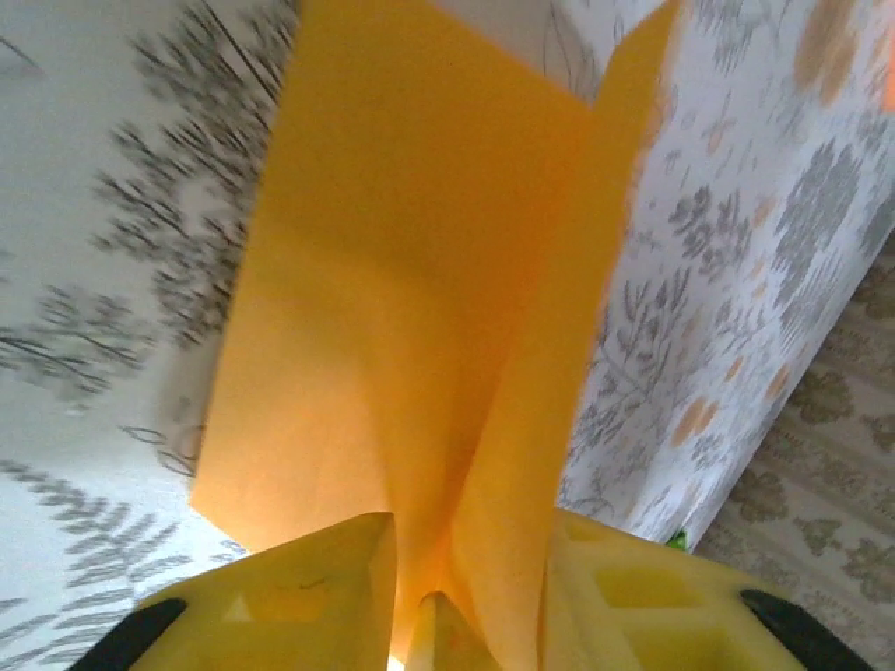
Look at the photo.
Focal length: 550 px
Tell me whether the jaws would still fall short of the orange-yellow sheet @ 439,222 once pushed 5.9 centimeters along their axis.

Nope.

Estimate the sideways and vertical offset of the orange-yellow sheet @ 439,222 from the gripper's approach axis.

0.5 centimeters left, then 4.4 centimeters up.

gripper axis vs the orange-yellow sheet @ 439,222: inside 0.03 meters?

Nope.

